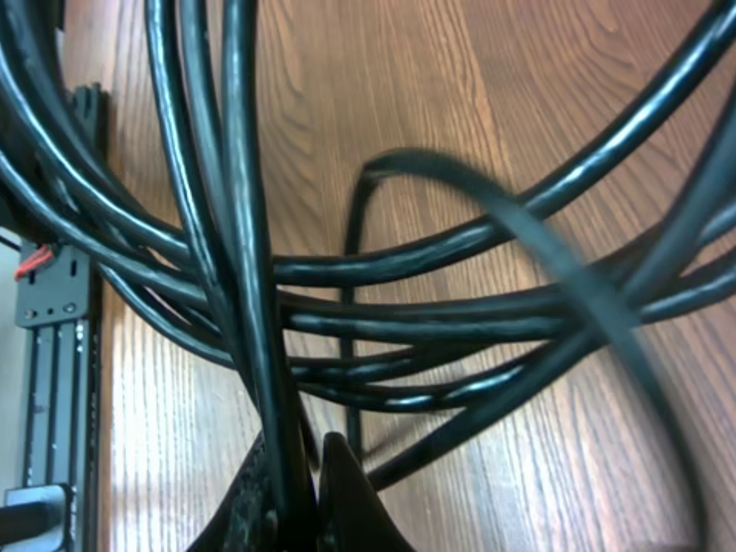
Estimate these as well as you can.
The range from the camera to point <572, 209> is 0.410 m.
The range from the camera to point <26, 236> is 0.374 m.
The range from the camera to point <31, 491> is 0.354 m.
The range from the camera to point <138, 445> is 0.381 m.
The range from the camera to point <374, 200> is 0.430 m.
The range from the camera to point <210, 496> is 0.365 m.
